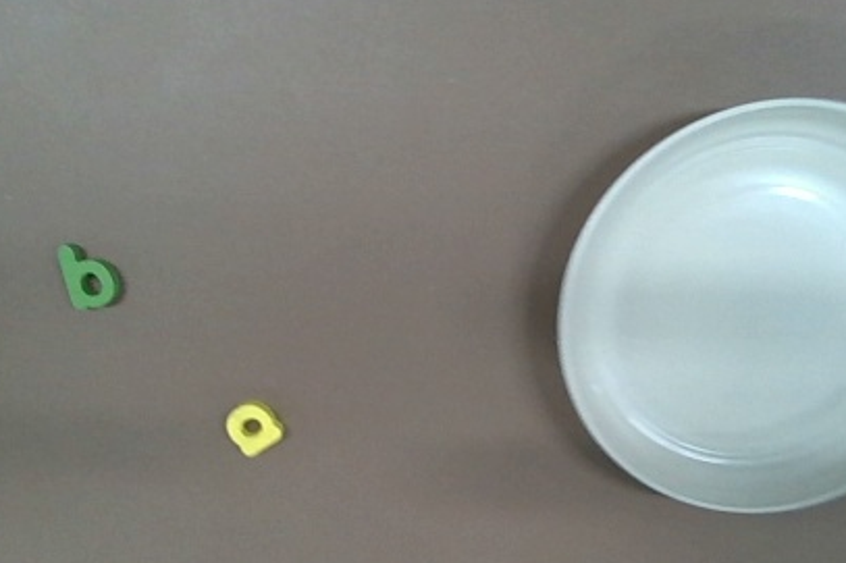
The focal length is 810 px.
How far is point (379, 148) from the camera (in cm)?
38.2
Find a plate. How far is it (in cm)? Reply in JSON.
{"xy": [776, 308], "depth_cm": 39.2}
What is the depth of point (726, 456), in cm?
41.1
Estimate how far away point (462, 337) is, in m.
0.407
